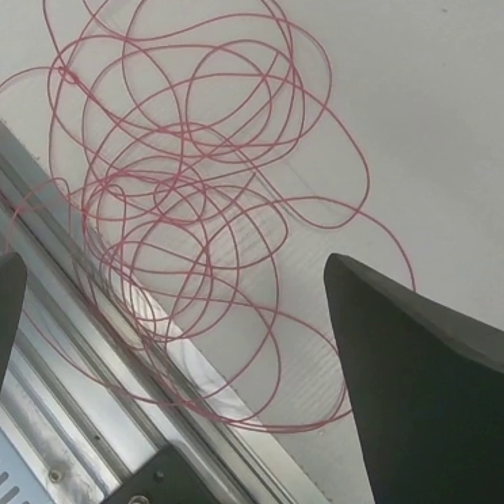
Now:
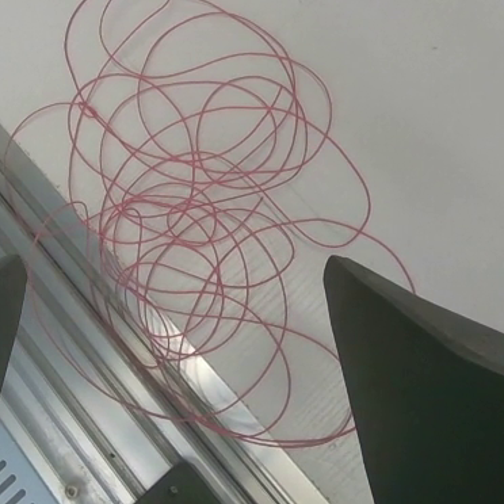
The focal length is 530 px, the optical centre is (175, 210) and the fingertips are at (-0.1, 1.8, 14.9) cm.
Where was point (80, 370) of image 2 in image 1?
[64, 353]
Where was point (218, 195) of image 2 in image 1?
[208, 170]
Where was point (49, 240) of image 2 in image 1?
[30, 215]
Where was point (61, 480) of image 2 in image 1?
[45, 463]
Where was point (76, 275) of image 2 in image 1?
[58, 252]
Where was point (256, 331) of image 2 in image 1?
[246, 314]
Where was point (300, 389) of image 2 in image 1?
[290, 374]
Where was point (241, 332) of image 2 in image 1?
[231, 315]
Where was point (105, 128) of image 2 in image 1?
[87, 95]
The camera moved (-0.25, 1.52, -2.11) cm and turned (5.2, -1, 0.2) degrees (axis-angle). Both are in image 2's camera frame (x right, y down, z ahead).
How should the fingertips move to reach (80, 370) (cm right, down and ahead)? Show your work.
Match in image 1: (64, 353)
Lens distortion: small
Corrected for the turn = (64, 353) rotated by (-5.2, 1, -0.2) degrees = (71, 406)
Parallax in y = 406 − 370 = 36 px
Pixels from centre = 406 − 210 = 196 px
Depth = (focal length × move down − pixels from centre × move ahead) / parallax = (530 × 1.52 − 196 × (-2.11)) / 36 = (805.6 − (-413.56)) / 36 = 1219.16 / 36 = 33.9 cm
Right of the camera = (x − centre x) × depth / focal length = (80 − 175) × 33.9 / 530 = -6.1 cm
Down from the camera = (y − centre y) × depth / focal length = (370 − 210) × 33.9 / 530 = 10.2 cm
Offset = (right, down, depth) − fingertips = (-6.1, 10.2, 33.9) − (-0.1, 1.8, 14.9) = (-6.0, 8.4, 19.0) cm
Between the fingers? no
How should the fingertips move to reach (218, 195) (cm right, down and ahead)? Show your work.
Match in image 1: (208, 170)
Lens distortion: small
Corrected for the turn = (208, 170) rotated by (-5.2, 1, -0.2) degrees = (217, 218)
Parallax in y = 218 − 195 = 23 px
Pixels from centre = 218 − 210 = 8 px
Depth = (focal length × move down − pixels from centre × move ahead) / parallax = (530 × 1.52 − 8 × (-2.11)) / 23 = (805.6 − (-16.88)) / 23 = 822.48 / 23 = 35.8 cm
Right of the camera = (x − centre x) × depth / focal length = (218 − 175) × 35.8 / 530 = 2.9 cm
Down from the camera = (y − centre y) × depth / focal length = (195 − 210) × 35.8 / 530 = -1.0 cm
Offset = (right, down, depth) − fingertips = (2.9, -1.0, 35.8) − (-0.1, 1.8, 14.9) = (3.0, -2.8, 20.9) cm
Between the fingers? no
